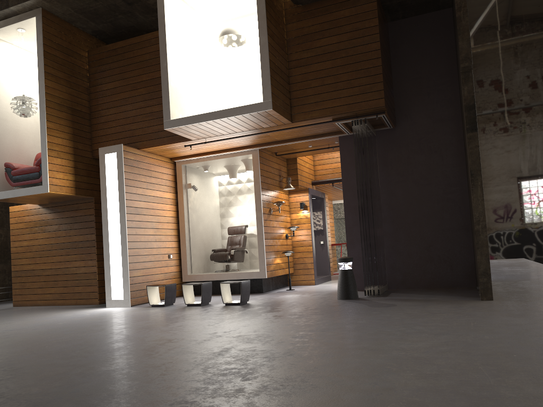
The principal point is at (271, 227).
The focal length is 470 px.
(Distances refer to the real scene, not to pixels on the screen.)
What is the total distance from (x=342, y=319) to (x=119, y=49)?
7.38m

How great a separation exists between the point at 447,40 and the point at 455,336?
639cm

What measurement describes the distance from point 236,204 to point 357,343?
7.96 metres

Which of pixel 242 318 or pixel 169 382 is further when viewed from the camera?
pixel 242 318

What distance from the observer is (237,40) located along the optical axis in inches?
339

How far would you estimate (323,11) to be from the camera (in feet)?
26.2

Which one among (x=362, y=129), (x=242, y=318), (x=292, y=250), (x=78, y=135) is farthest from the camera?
(x=292, y=250)

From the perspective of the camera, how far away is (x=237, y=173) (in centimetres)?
1179

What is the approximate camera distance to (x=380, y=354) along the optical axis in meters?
3.68

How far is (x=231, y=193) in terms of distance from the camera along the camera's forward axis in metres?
11.8

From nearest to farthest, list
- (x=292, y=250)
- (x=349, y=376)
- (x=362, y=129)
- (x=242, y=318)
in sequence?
(x=349, y=376), (x=242, y=318), (x=362, y=129), (x=292, y=250)

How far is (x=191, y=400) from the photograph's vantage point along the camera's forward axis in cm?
282

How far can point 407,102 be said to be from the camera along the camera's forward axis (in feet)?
28.9

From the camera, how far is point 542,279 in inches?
348

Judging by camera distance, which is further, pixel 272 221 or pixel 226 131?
pixel 272 221

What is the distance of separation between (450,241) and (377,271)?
5.52ft

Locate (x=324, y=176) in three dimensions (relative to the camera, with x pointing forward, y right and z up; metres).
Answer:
(12.45, 1.41, 1.33)

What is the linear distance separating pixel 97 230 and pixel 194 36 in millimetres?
4373

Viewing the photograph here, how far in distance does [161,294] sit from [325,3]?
20.8 ft

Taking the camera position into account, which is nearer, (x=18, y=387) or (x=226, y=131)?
(x=18, y=387)

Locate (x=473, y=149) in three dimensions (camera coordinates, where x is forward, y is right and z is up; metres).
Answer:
(6.51, 2.80, 1.08)

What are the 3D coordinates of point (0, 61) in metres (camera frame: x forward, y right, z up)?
(9.64, -5.56, 3.39)

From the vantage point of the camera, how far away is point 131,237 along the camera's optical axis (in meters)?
8.94
